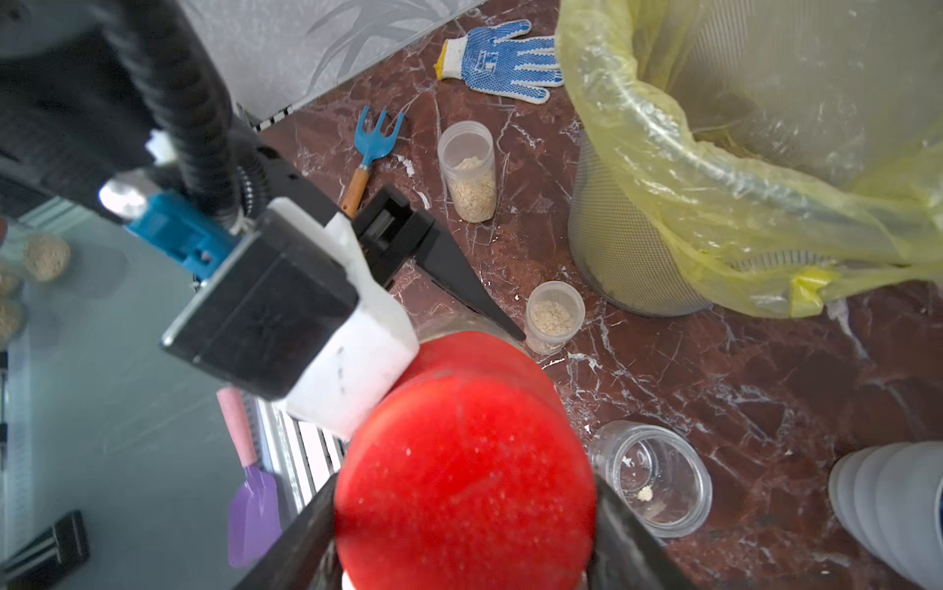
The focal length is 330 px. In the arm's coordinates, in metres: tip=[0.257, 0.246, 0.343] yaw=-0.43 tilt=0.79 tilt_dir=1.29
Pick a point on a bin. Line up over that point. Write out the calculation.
Bin: at (638, 245)
Spot straight below the gripper: (462, 486)
Gap right in the image ≈ 0.124 m
Gap up in the image ≈ 0.144 m
Image right, in the arm's axes = (cos(yaw), sin(yaw)) = (cos(-0.43), sin(-0.43)) = (0.909, -0.417)
Image up, in the arm's axes = (-sin(yaw), cos(yaw)) = (0.417, 0.909)
Move = gap right * image right + gap up * image up = 0.124 * (0.909, -0.417) + 0.144 * (0.417, 0.909) = (0.173, 0.079) m
New position = tip + move = (0.257, 0.246) + (0.173, 0.079) = (0.430, 0.325) m
Distance to move = sqrt(0.173^2 + 0.079^2) = 0.190 m
Already lined up (within 0.02 m)? 0.190 >= 0.02, so no
